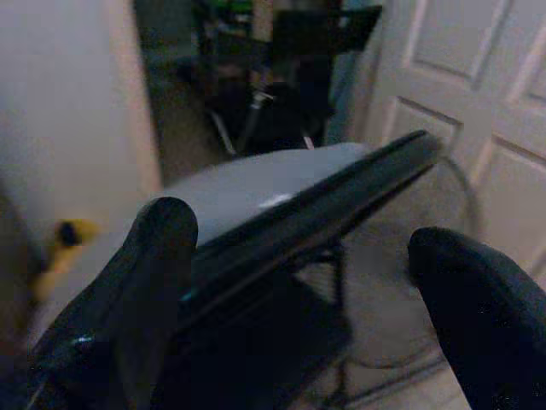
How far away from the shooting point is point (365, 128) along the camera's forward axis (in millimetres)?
1112

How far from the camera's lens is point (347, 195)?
18.2 cm

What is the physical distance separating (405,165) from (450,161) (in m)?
0.540

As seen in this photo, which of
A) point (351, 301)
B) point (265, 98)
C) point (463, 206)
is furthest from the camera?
point (265, 98)

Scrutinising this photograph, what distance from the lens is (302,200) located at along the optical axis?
17.0 centimetres

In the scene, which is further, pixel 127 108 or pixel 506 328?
pixel 127 108

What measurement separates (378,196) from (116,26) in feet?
2.239

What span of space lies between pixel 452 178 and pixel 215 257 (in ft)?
2.232

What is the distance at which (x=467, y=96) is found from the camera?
80.8 centimetres

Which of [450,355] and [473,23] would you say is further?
[473,23]

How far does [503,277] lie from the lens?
6.9 cm

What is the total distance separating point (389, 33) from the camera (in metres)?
0.942

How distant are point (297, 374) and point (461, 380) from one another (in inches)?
16.26

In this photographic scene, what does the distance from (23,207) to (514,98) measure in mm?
1091

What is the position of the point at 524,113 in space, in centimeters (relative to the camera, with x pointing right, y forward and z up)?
(51.0, 71.9, 18.6)

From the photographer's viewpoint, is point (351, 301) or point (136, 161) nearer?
point (351, 301)

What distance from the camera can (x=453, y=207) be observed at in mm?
699

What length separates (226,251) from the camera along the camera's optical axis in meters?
0.140

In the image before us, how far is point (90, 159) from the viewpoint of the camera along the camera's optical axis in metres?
0.791

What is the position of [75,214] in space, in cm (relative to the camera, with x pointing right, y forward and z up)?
(-48.1, 83.5, -2.7)

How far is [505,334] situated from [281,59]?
0.826 m

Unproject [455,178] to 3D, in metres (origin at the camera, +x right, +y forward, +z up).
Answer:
(0.362, 0.704, 0.050)

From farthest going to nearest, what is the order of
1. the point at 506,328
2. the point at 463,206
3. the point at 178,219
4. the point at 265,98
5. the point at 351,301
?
the point at 265,98 → the point at 463,206 → the point at 351,301 → the point at 178,219 → the point at 506,328
